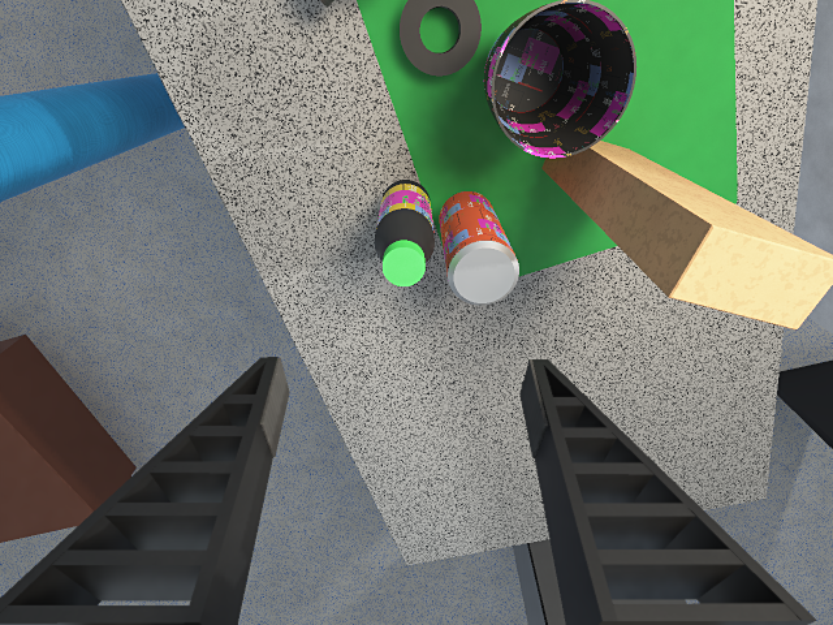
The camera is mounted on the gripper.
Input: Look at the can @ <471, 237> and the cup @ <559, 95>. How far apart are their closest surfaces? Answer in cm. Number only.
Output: 6.2
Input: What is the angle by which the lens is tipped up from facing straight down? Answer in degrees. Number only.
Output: 30
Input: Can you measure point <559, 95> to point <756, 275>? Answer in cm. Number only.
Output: 24.5
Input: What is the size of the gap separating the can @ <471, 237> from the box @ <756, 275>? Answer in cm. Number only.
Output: 5.6
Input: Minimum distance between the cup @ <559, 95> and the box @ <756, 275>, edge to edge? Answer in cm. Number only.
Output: 1.3
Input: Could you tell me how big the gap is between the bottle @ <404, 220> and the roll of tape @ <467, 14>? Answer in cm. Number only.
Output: 9.1
